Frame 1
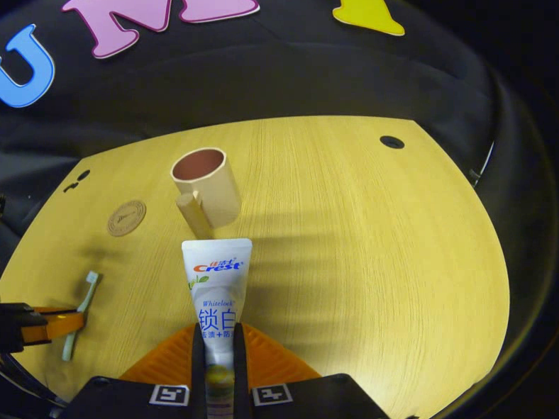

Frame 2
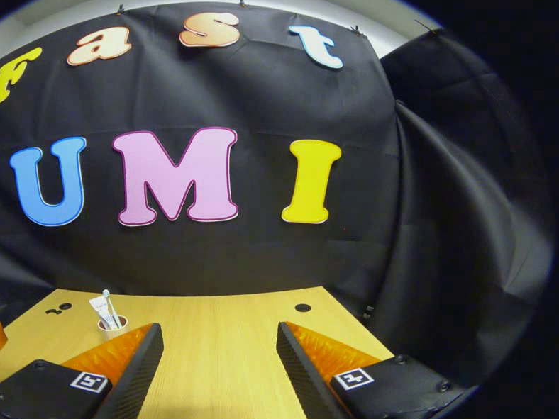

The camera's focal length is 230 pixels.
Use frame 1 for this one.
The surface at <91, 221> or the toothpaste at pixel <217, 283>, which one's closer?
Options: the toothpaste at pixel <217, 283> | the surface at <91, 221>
the toothpaste at pixel <217, 283>
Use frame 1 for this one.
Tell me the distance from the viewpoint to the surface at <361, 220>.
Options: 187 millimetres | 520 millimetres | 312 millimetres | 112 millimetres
312 millimetres
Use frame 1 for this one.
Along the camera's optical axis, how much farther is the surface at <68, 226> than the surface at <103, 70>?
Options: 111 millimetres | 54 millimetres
54 millimetres
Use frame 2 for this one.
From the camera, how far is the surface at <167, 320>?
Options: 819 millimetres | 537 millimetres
537 millimetres
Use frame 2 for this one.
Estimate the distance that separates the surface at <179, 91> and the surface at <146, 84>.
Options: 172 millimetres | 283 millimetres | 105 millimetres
105 millimetres
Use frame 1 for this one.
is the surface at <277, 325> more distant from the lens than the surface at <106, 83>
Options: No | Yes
No
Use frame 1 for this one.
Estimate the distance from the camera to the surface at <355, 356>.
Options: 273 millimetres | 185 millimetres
185 millimetres
